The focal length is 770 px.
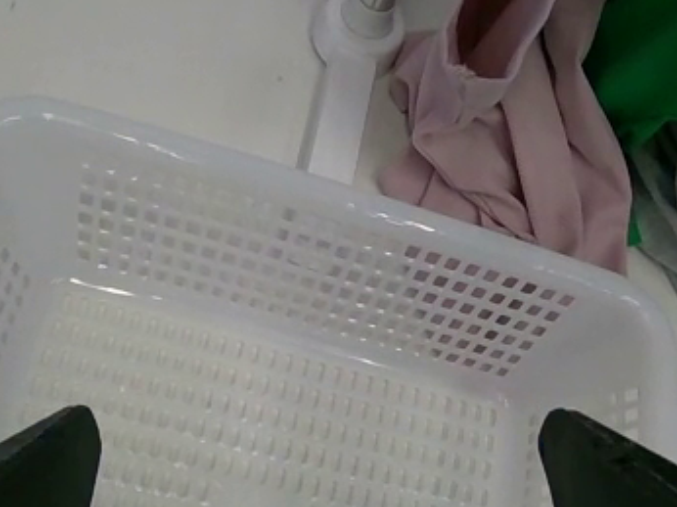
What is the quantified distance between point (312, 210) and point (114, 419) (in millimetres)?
148

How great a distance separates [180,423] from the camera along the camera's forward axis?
15.36 inches

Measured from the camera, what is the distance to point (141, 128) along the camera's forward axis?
1.131 feet

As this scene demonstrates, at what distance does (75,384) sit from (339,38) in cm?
27.6

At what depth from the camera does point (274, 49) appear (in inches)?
20.46

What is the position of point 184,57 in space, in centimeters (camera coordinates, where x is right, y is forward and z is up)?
(-9.8, 49.8, 12.3)

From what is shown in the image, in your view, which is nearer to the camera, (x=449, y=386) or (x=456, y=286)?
(x=456, y=286)

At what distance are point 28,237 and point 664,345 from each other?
0.314 meters

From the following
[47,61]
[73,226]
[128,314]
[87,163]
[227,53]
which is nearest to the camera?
[87,163]

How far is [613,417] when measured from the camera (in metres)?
0.373

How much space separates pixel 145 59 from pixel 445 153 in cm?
19.6

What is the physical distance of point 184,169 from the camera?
347mm

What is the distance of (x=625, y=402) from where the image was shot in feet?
1.214

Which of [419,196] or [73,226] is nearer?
[73,226]

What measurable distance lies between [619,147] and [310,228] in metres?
0.226

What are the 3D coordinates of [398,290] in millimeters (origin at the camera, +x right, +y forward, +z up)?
(30, 391, -20)

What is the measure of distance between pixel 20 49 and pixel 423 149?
249mm

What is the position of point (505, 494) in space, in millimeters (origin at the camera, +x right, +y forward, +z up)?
(94, 417, -135)

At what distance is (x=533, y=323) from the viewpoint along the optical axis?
39.9cm

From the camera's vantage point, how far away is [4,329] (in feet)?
1.212

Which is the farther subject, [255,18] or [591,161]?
[255,18]

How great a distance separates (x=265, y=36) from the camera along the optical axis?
0.522 metres

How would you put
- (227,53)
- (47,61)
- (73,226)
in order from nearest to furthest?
(73,226)
(47,61)
(227,53)
